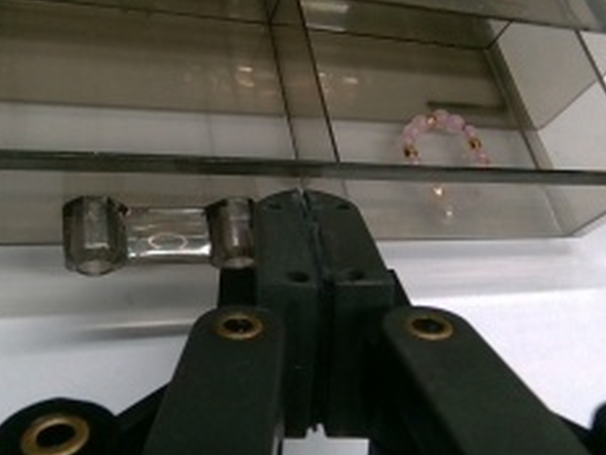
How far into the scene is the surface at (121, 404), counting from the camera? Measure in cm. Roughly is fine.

10

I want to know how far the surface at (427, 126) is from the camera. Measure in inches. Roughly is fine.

6

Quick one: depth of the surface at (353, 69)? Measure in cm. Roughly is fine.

16

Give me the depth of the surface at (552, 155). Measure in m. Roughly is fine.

0.17

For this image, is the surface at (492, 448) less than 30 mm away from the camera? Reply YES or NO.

NO

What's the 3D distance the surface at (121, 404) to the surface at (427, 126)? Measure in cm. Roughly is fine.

11

